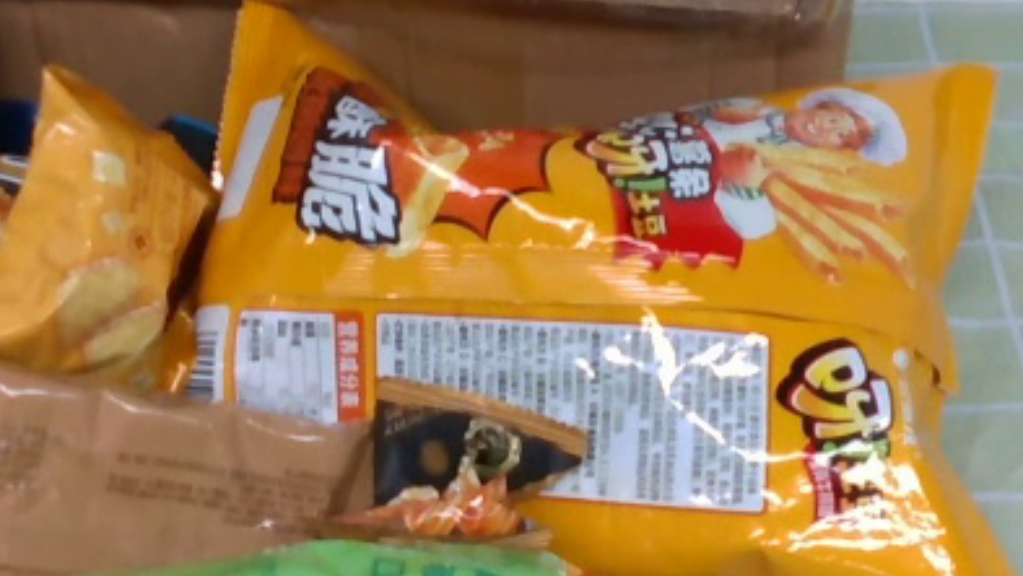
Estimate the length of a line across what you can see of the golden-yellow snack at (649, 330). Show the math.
Actual span ~ 20.6 cm
Opposite edges: (200, 290), (953, 358)
Span in the image = sqrt((953 - 200)**2 + (358 - 290)**2) = 756 px
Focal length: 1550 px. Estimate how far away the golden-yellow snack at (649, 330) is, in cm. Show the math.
Depth = focal length * actual span / span in the image = 1550 * 20.6 / 756 = 42.2 cm
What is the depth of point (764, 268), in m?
0.395
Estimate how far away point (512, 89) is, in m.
0.479
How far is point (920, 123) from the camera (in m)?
0.435
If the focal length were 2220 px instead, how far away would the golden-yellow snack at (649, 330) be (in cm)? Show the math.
Depth = focal length * actual span / span in the image = 2220 * 20.6 / 756 = 60.5 cm
